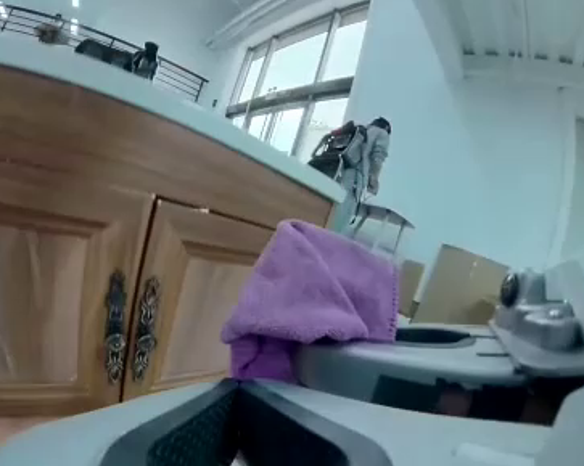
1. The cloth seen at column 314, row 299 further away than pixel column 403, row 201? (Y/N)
N.
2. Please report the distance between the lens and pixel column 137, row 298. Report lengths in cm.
21.3
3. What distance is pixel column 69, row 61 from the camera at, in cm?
12.5
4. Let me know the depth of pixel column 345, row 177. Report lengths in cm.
167.9
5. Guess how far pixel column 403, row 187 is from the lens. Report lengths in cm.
238.3
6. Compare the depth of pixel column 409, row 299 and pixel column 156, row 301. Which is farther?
pixel column 409, row 299
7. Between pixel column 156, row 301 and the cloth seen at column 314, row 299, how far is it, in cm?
19.7
